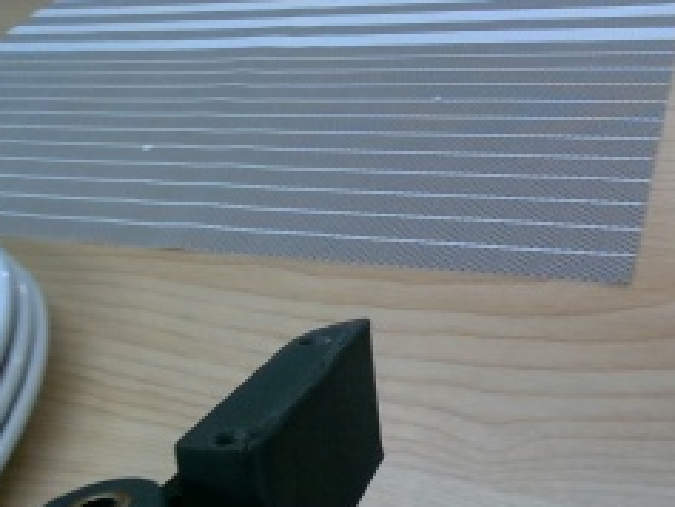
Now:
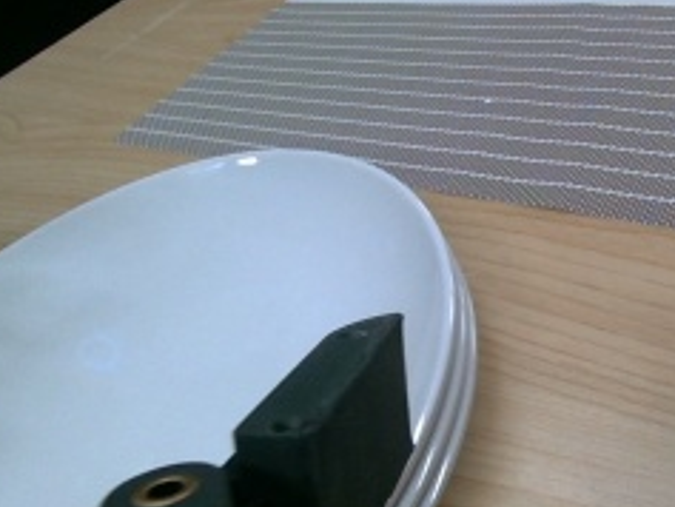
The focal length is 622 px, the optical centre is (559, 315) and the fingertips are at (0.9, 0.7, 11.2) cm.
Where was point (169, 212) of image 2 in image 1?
out of view
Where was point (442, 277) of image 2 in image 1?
out of view
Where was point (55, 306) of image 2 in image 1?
out of view
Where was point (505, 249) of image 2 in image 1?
[121, 287]
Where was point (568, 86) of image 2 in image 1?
[222, 128]
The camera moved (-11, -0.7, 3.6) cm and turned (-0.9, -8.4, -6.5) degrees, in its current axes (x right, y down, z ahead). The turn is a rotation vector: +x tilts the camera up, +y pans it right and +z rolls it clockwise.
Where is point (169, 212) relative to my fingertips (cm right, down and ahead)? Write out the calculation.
Match in image 1: out of view, so can't triangulate
Depth ≈ 24.1 cm
Right of the camera ≈ -15.3 cm
Down from the camera ≈ -4.0 cm
Offset = (right, down, depth) - fingertips = (-15.3, -4.0, 24.1) - (0.9, 0.7, 11.2) = (-16.2, -4.7, 12.9) cm
Would closing now pinch that exact spot? no
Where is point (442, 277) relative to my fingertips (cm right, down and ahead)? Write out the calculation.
Match in image 1: out of view, so can't triangulate
Depth ≈ 17.3 cm
Right of the camera = (x - centre x) × depth / focal length = (442 - 559) × 17.3 / 622 = -3.3 cm
Down from the camera = (y - centre y) × depth / focal length = (277 - 315) × 17.3 / 622 = -1.1 cm
Offset = (right, down, depth) - fingertips = (-3.3, -1.1, 17.3) - (0.9, 0.7, 11.2) = (-4.2, -1.8, 6.1) cm
Would closing now pinch that exact spot? no
